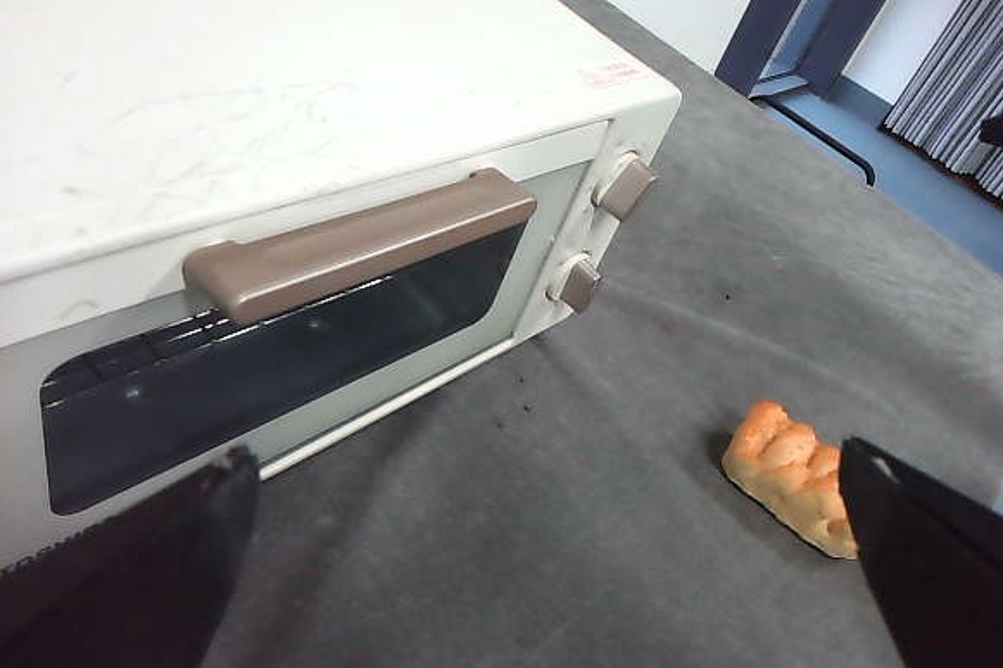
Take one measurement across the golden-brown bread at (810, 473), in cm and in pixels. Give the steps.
True size ≈ 5.7 cm
Edges: (775, 517), (833, 446)
Size in pixels = sqrt((833 - 775)^2 + (517 - 446)^2) = 92 px
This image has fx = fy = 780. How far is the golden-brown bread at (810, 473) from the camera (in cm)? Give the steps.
Depth = focal length * true size / size in pixels = 780 * 5.7 / 92 = 48.3 cm
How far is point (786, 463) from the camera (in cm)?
47.9
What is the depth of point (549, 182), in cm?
38.2
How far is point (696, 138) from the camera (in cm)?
86.5
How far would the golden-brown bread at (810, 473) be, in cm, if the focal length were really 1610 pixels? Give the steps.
Depth = focal length * true size / size in pixels = 1610 * 5.7 / 92 = 99.8 cm
